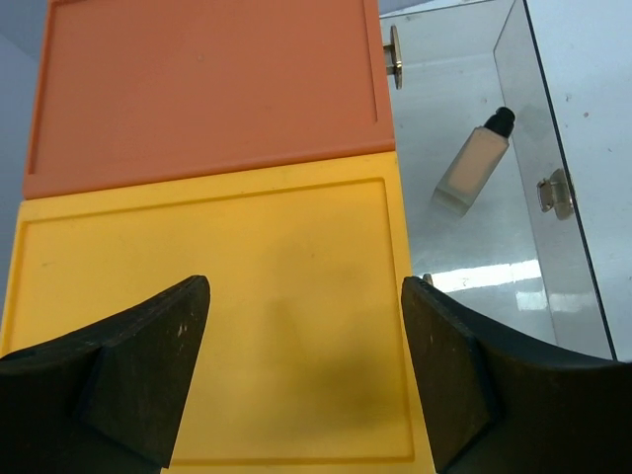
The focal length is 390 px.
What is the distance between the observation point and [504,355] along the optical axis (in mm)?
71

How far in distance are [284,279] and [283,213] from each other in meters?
0.036

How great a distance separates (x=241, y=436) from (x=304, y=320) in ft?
0.208

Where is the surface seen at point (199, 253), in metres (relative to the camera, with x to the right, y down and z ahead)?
(-0.066, 0.006, 0.213)

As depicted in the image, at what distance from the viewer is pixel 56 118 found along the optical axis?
25.1 centimetres

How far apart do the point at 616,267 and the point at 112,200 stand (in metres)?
0.447

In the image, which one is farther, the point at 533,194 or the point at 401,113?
the point at 401,113

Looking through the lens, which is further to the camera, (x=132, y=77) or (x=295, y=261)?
(x=132, y=77)

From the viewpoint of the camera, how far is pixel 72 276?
22.3 centimetres

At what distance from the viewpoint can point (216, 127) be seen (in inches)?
9.00

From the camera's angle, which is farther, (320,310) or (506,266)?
(506,266)

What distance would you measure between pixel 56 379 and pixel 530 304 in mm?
412

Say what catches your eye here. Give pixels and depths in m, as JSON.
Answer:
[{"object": "drawer box", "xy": [286, 296], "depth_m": 0.199}]

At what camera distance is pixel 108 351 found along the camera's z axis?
0.080 meters

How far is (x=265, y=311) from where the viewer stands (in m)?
0.199

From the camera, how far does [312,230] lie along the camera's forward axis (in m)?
0.204

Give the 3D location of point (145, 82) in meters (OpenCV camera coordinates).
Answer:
(-0.111, -0.103, 0.245)

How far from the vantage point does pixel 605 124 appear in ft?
1.353
